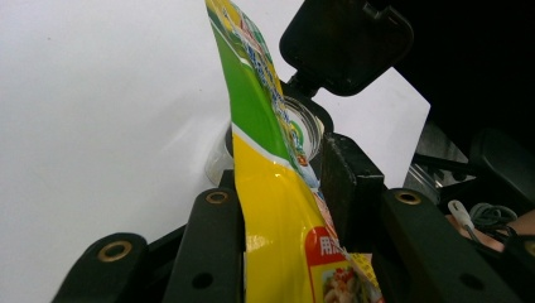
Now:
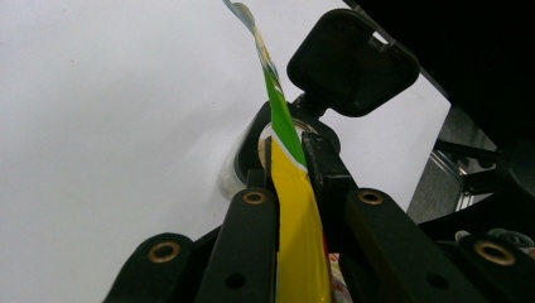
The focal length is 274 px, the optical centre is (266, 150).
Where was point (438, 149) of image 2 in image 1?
[415, 162]
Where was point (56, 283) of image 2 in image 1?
[15, 276]
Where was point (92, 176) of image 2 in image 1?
[67, 158]
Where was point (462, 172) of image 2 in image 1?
[438, 184]
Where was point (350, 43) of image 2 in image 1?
[344, 12]
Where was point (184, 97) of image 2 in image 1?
[170, 83]
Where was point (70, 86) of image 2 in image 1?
[45, 63]
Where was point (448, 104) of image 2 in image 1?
[428, 105]
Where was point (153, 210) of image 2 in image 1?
[134, 196]
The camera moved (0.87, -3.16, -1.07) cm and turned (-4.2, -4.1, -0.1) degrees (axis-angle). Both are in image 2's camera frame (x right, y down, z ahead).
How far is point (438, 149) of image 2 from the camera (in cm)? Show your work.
Match in image 1: (415, 162)
Lens distortion: small
Without the rotation = (415, 162) rotated by (4.2, 4.1, 0.1) degrees = (441, 142)
Parallax in y = 142 - 149 = -7 px, too small to triangulate
Depth by eye ≈ 135.9 cm
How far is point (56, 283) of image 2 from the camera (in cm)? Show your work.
Match in image 1: (15, 276)
Lens distortion: small
Without the rotation = (15, 276) rotated by (4.2, 4.1, 0.1) degrees = (55, 246)
Parallax in y = 246 - 283 = -37 px
Pixels from centre = 246 - 150 = 96 px
Depth = (focal length × move down - pixels from centre × move ahead) / parallax = (274 × (-3.16) - 96 × (-1.07)) / (-37) = (-865.84 - (-102.72)) / (-37) = -763.12 / (-37) = 20.6 cm
